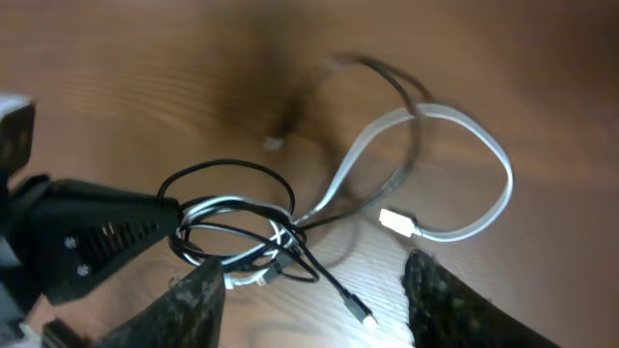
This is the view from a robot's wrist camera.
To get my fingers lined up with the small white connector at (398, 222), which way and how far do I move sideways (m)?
right by 0.077
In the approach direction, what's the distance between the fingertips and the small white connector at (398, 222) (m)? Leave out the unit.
0.153
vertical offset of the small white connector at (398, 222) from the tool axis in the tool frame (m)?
down by 0.078
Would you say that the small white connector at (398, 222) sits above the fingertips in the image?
yes
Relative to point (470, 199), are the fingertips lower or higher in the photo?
lower
